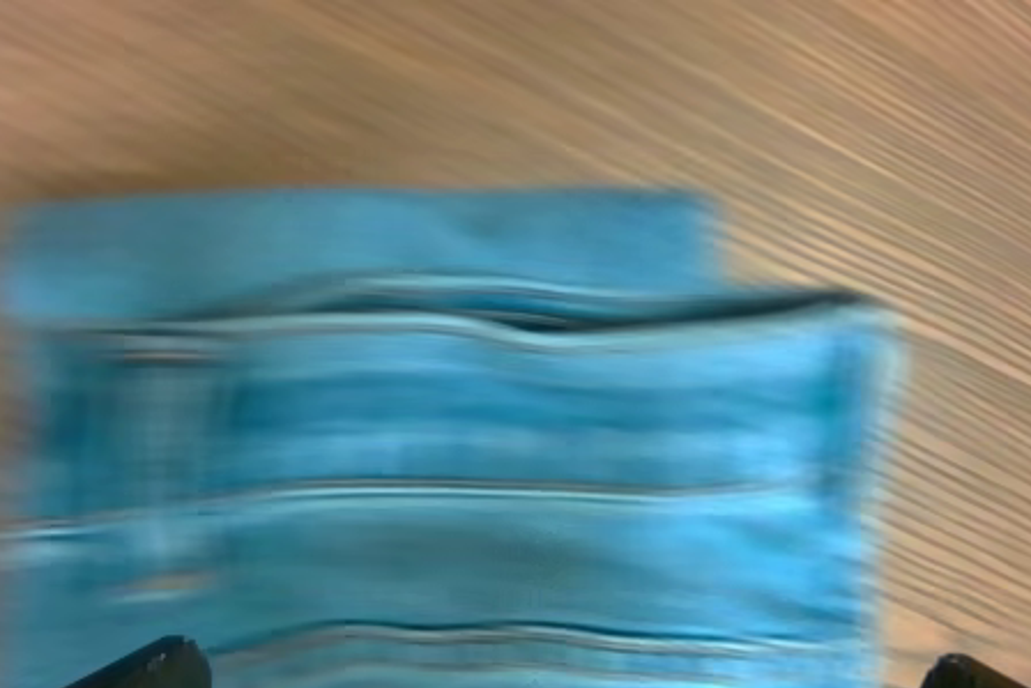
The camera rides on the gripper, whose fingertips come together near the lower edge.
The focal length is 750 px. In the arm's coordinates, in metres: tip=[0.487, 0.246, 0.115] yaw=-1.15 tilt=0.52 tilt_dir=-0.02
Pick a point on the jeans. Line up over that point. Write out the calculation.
Jeans: pixel (440, 459)
Going straight down, the gripper lands at: (463, 539)
Offset right in the image ~ -0.007 m
Offset up in the image ~ 0.023 m
Image right, in the arm's axes = (cos(yaw), sin(yaw)) = (cos(-1.15), sin(-1.15)) = (0.408, -0.913)
Image up, in the arm's axes = (-sin(yaw), cos(yaw)) = (0.913, 0.408)
Move = offset right * image right + offset up * image up = -0.007 * (0.408, -0.913) + 0.023 * (0.913, 0.408) = (0.018, 0.016) m
New position = tip + move = (0.487, 0.246) + (0.018, 0.016) = (0.505, 0.262) m
Length of the move = sqrt(0.018**2 + 0.016**2) = 0.024 m
Lined up to begin with (within 0.02 m)? 0.024 >= 0.02, so no
